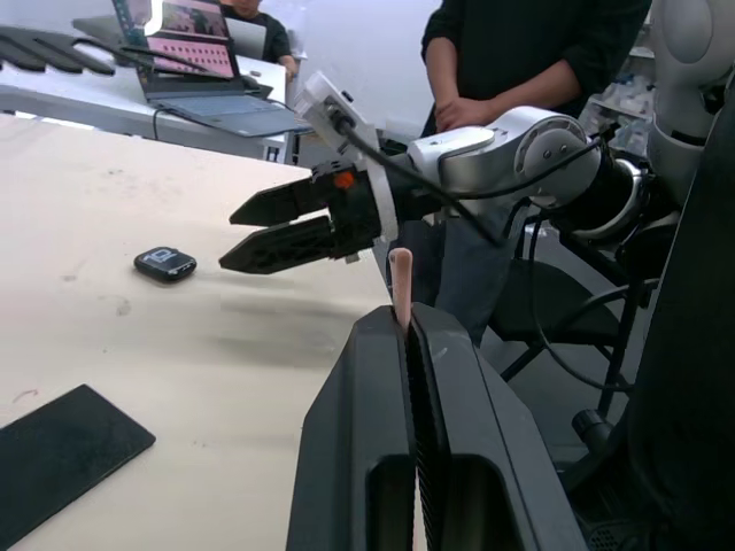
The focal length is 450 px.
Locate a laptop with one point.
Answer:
[209,63]

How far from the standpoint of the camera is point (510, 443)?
6.1cm

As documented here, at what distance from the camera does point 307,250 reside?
0.300m

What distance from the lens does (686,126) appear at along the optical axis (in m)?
0.278

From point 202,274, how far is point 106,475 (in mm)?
175

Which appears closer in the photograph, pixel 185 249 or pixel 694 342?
pixel 694 342

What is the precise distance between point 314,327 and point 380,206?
0.106 metres

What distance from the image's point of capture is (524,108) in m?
0.305

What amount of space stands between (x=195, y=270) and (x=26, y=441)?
0.563 ft

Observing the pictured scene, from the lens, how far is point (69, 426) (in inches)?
8.66

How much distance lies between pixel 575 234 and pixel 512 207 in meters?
0.058

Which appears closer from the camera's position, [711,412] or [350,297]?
[711,412]

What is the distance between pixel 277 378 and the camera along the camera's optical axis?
28.4 cm

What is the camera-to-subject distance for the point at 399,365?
0.236 feet

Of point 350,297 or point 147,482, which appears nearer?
point 147,482

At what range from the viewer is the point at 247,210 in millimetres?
322

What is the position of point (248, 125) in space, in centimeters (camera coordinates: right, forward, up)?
(-23.0, 87.4, 28.8)

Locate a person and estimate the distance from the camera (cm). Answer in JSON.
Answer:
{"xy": [517, 59], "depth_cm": 88.7}

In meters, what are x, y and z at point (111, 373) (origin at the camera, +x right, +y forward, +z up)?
(-0.145, 0.256, -0.056)
